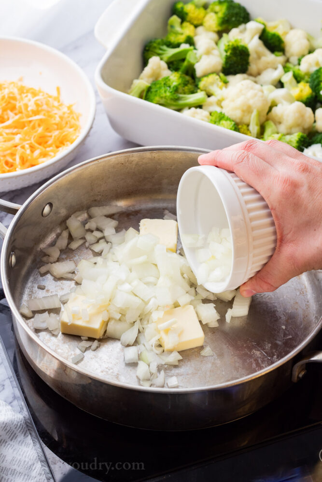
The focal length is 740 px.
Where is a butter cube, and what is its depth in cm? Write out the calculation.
Position in the image: (181, 329)
Opposite edges: (175, 308), (187, 349)
Size in pixels = √((187 − 175)² + (349 − 308)²) = 43 px
True size ≈ 3.2 cm
Distance from the camera = focal length × true size ÷ size in pixels = 740 × 3.2 ÷ 43 = 55.1 cm
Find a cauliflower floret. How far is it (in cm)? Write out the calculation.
Position in the image: (245, 101)
Opposite edges: (222, 101), (269, 102)
Size in pixels = √((269 − 222)² + (102 − 101)²) = 47 px
True size ≈ 4.2 cm
Distance from the camera = focal length × true size ÷ size in pixels = 740 × 4.2 ÷ 47 = 66.1 cm
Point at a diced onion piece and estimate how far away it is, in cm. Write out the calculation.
Position in the image: (104, 210)
Opposite edges: (88, 212), (123, 208)
Size in pixels = √((123 − 88)² + (212 − 208)²) = 35 px
True size ≈ 3.0 cm
Distance from the camera = focal length × true size ÷ size in pixels = 740 × 3.0 ÷ 35 = 63.4 cm
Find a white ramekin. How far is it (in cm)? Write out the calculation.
Position in the image: (226, 211)
Opposite edges: (192, 167), (258, 271)
Size in pixels = √((258 − 192)² + (271 − 167)²) = 123 px
True size ≈ 8.5 cm
Distance from the camera = focal length × true size ÷ size in pixels = 740 × 8.5 ÷ 123 = 51.1 cm
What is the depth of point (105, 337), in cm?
55.4
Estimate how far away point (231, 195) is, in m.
0.501
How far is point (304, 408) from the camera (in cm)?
52.7
